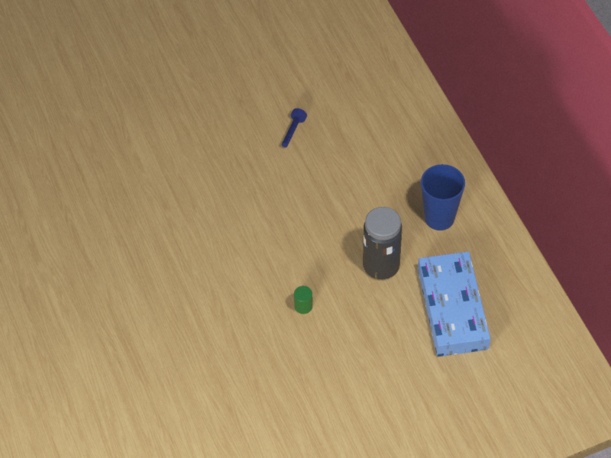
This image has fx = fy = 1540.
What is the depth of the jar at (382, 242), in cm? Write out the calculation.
Physical span ≈ 6.1 cm
Edges: (364, 242), (400, 243)
Span in pixels = √((400 − 364)² + (243 − 242)²) = 36 px
Distance from the camera = focal length × physical span / span in pixels = 1540 × 6.1 / 36 = 260.9 cm
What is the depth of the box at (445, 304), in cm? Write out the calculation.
Physical span ≈ 9.1 cm
Edges: (427, 309), (479, 298)
Span in pixels = √((479 − 427)² + (309 − 298)²) = 53 px
Distance from the camera = focal length × physical span / span in pixels = 1540 × 9.1 / 53 = 264.4 cm
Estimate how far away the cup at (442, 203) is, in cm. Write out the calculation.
Physical span ≈ 11.9 cm
Edges: (442, 164), (442, 230)
Span in pixels = 230 − 164 = 66 px
Distance from the camera = focal length × physical span / span in pixels = 1540 × 11.9 / 66 = 277.7 cm
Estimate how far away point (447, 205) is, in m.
2.619
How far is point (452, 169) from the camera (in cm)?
264.2
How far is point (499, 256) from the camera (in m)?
2.667
